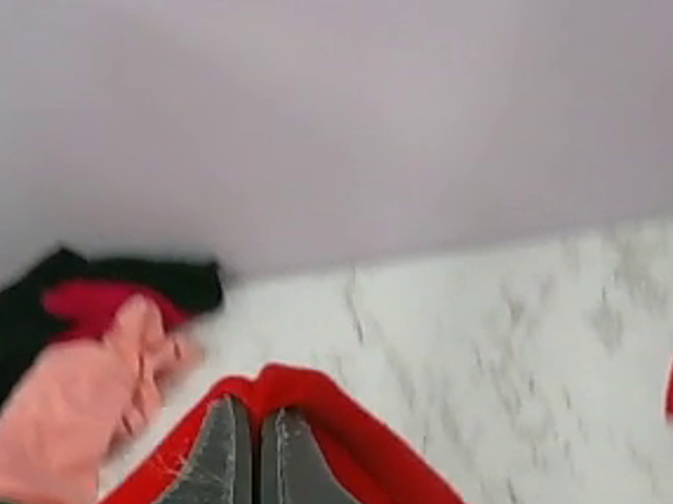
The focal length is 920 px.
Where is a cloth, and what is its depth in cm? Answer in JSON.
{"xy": [90, 394], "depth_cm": 91.3}
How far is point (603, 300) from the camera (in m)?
0.776
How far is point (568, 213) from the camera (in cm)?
82.7
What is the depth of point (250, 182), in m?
0.890
